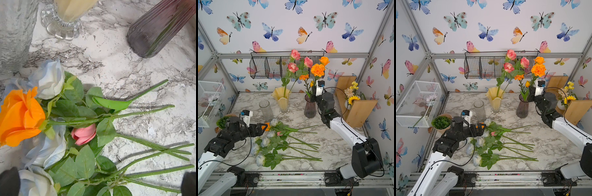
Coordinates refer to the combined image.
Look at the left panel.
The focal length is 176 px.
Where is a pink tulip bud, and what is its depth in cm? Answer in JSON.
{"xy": [83, 133], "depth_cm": 25.4}
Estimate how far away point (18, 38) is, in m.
0.23
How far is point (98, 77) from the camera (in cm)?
39.5
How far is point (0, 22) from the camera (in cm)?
19.8
